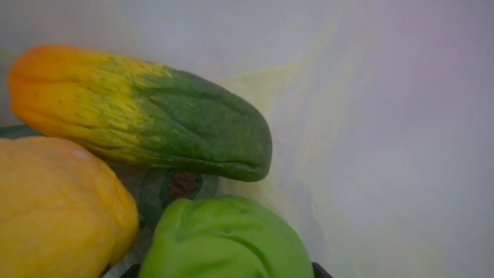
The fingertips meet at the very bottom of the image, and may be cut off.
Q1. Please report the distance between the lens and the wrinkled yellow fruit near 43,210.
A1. It's roughly 5.7 cm from the lens.

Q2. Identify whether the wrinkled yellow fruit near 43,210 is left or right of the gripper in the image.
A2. Hmm, left.

